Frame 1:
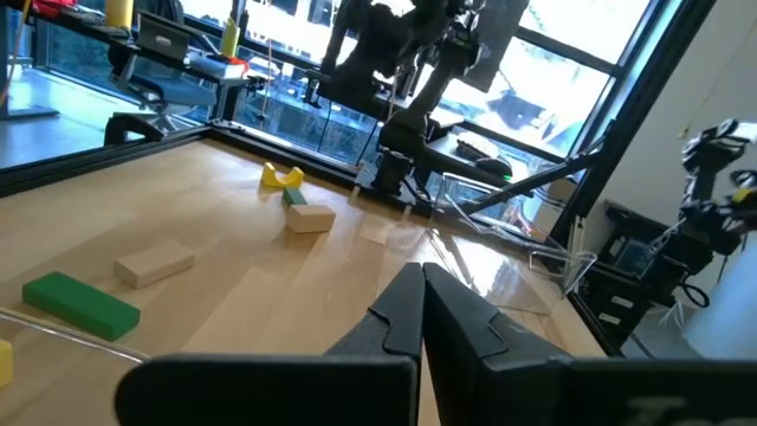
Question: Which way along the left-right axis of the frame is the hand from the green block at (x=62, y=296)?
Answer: right

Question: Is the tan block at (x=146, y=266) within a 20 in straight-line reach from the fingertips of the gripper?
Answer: yes

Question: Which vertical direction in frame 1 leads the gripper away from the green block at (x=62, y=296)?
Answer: up

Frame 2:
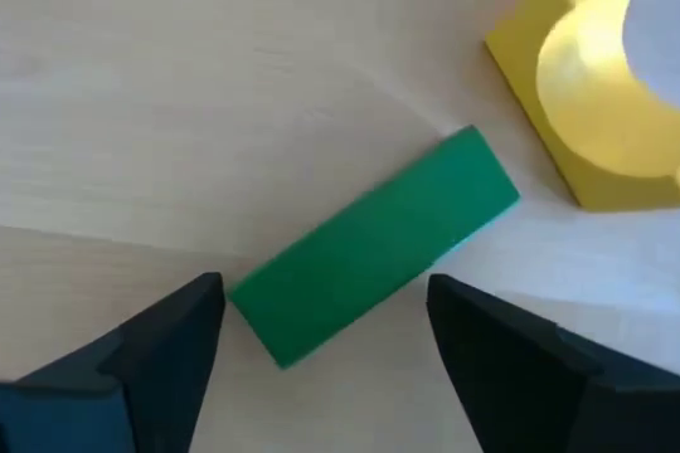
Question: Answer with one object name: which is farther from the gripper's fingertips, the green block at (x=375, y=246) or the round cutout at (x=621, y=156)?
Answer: the round cutout

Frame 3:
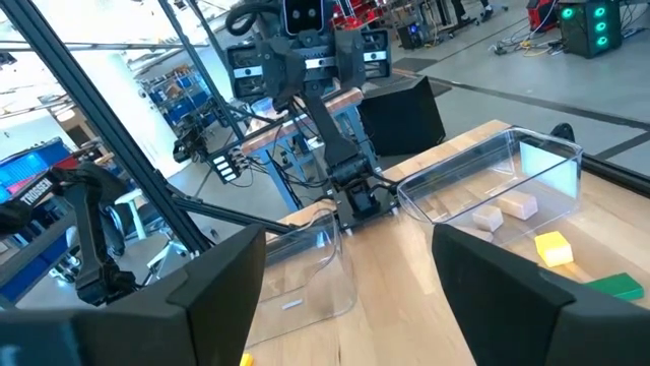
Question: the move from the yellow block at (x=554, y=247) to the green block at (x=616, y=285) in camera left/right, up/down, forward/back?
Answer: right by 1.0 in, then down by 1.1 in, then back by 2.5 in

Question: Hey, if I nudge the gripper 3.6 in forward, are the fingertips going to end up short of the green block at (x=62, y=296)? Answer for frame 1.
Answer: yes

